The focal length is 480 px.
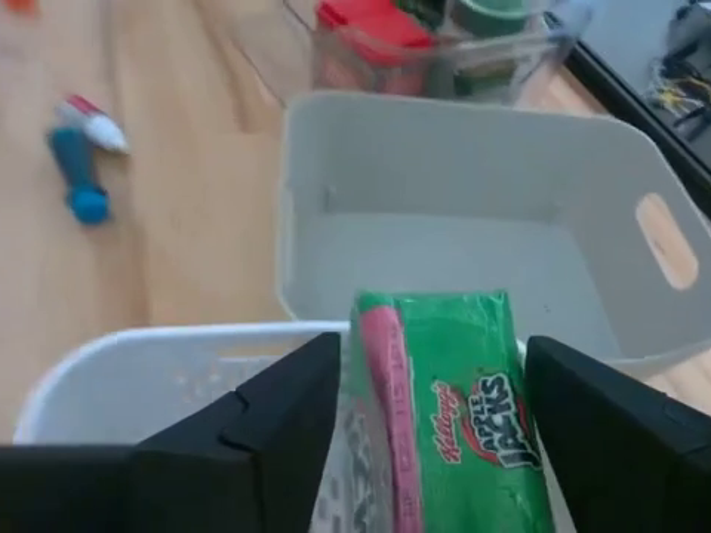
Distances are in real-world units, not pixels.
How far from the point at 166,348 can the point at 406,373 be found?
84mm

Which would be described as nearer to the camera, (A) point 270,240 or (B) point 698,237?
(B) point 698,237

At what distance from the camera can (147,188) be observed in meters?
0.293

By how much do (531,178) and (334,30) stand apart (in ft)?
0.472

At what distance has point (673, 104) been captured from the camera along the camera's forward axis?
2.039 metres

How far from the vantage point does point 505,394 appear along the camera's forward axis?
0.309ft

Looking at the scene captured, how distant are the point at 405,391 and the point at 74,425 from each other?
0.336ft

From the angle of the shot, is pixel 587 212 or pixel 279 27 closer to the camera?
pixel 587 212

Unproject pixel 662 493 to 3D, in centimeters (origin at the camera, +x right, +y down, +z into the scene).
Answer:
(3.9, 2.9, 5.7)

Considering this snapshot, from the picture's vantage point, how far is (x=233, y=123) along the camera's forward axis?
336mm

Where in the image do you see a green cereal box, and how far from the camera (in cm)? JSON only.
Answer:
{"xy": [445, 422], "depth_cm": 9.2}

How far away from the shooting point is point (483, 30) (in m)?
0.252

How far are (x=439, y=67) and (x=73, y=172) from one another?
0.689 ft

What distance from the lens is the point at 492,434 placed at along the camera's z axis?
0.297ft

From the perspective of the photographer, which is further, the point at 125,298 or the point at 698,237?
the point at 125,298

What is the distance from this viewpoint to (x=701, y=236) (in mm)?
215

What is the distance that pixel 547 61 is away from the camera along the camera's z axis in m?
0.283

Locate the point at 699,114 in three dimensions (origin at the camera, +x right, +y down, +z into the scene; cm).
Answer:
(133.3, -58.9, 173.7)
